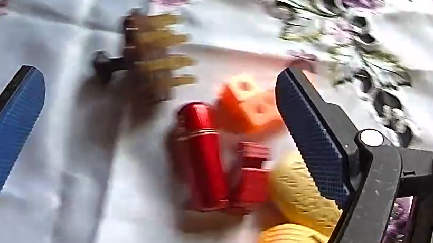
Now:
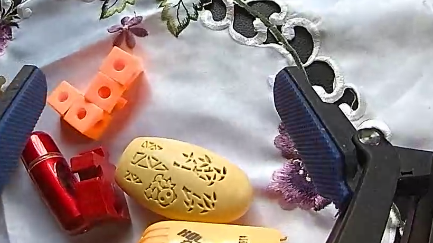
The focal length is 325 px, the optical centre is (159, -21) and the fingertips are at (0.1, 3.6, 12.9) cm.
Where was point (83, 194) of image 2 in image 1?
[249, 179]
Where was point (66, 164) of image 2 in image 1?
[223, 145]
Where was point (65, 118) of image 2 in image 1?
[241, 105]
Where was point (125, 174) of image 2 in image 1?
[281, 175]
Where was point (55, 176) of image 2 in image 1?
[216, 152]
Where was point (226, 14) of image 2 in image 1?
[369, 90]
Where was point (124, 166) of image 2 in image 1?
[281, 168]
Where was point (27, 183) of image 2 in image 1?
[157, 143]
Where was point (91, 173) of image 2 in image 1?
[256, 163]
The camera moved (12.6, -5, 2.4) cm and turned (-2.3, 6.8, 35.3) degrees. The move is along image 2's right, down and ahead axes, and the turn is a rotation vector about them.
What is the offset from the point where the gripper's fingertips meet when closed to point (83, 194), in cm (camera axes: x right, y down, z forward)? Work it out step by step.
In image 1: (249, 179)
Lens distortion: too large to triangulate
Estimated depth ~ 13.9 cm
Right of the camera ~ -4.0 cm
Down from the camera ~ 11.3 cm
Offset = (right, down, depth) - fingertips = (-4.0, 11.3, 13.9) - (0.1, 3.6, 12.9) = (-4.1, 7.7, 1.0) cm
If I closed now, would that point be between the fingertips? no
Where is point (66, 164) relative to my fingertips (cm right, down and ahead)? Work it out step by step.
In image 1: (223, 145)
Lens distortion: too large to triangulate
Estimated depth ~ 16.8 cm
Right of the camera ~ -5.7 cm
Down from the camera ~ 11.2 cm
Offset = (right, down, depth) - fingertips = (-5.7, 11.2, 16.8) - (0.1, 3.6, 12.9) = (-5.8, 7.6, 3.9) cm
If I closed now, would that point be between the fingertips? no
